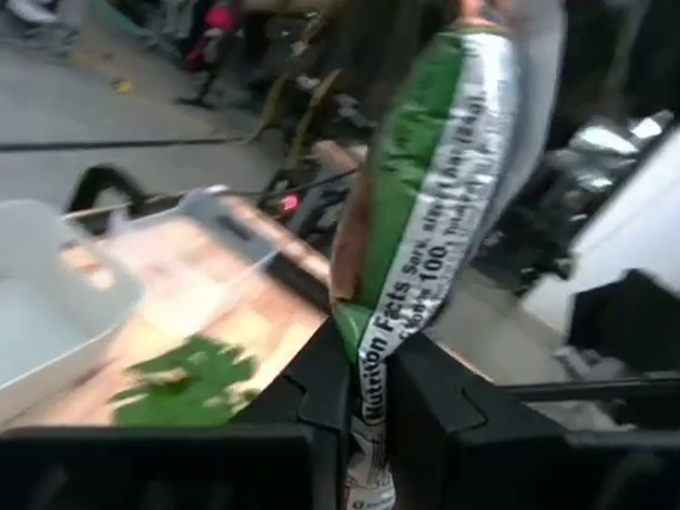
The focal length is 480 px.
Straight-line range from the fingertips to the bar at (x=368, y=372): 26 mm.
